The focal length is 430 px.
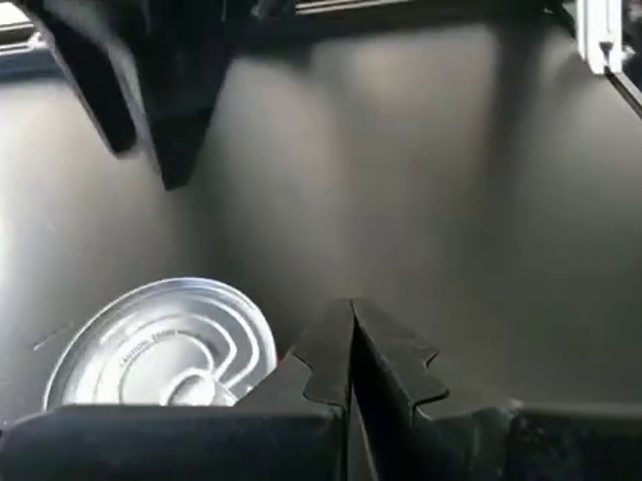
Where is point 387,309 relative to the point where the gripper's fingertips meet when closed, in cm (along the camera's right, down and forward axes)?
(2.1, 1.1, 8.5)

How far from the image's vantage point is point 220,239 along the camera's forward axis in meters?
0.231

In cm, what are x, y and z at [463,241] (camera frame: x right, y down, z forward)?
(7.0, 0.0, 21.4)

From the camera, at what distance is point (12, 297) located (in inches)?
8.67

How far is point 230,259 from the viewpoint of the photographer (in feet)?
0.728

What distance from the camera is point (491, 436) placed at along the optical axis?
3.9 cm

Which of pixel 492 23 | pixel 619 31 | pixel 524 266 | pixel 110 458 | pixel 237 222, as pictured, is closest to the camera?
pixel 110 458

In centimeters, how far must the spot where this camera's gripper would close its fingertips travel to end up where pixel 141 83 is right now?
9.7

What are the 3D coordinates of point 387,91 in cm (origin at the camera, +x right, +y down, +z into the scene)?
(4.6, -10.3, 30.1)

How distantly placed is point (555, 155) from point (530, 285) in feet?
0.303

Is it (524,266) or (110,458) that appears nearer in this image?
(110,458)

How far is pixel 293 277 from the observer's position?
21.1 centimetres

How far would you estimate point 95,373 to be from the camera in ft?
0.573

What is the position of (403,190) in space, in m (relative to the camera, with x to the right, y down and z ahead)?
(0.045, -0.028, 0.240)

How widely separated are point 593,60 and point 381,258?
217 millimetres

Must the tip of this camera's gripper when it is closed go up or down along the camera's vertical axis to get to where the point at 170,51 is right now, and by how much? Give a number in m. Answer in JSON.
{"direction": "up", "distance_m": 0.079}

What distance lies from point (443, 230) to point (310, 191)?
0.076 meters

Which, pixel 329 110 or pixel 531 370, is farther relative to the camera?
pixel 329 110

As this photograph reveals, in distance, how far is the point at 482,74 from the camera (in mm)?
302

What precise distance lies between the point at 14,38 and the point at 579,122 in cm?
49.1

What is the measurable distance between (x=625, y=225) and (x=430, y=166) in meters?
0.100

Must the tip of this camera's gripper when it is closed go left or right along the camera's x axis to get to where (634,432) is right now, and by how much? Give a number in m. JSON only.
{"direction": "right", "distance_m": 0.017}

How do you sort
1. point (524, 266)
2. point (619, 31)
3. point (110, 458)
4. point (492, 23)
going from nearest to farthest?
point (110, 458)
point (524, 266)
point (619, 31)
point (492, 23)

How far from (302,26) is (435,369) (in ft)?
1.221

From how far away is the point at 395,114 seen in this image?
0.931 feet

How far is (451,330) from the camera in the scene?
7.29 inches

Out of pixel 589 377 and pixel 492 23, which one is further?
pixel 492 23
